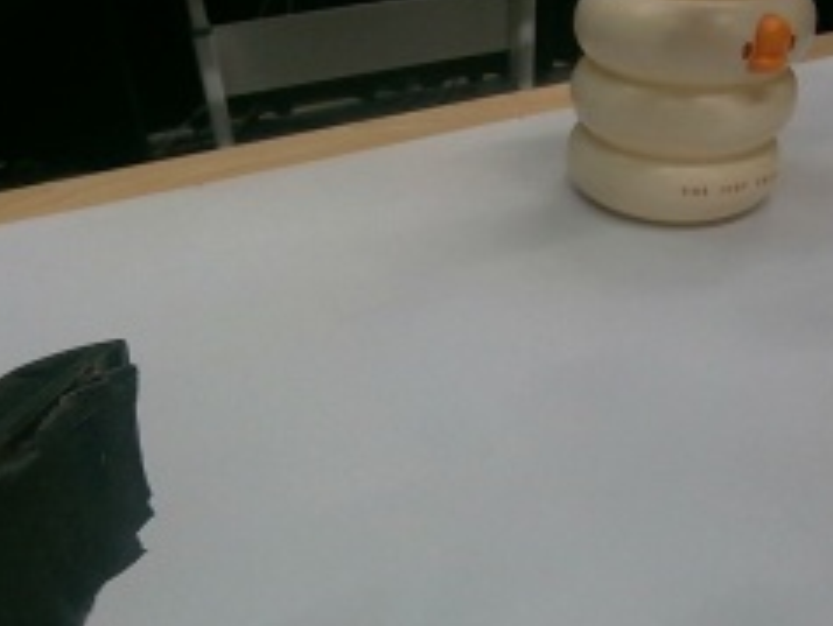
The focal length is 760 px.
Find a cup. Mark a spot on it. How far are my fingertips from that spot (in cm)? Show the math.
Where the fingertips would meet: at (510, 391), depth ≈ 11.2 cm
Cup: at (694, 29), depth ≈ 29.9 cm
Ahead = object depth - fingertip depth = 29.9 - 11.2 = 18.7 cm
Right of the fingertips ≈ 9.1 cm
Down from the fingertips ≈ -13.2 cm
Distance = sqrt(ahead^2 + right^2 + down^2) = sqrt(18.7^2 + 9.1^2 + (-13.2)^2) = 24.6 cm
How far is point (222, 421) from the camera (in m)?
0.254
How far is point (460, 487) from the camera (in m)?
0.227
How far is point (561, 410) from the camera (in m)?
0.253
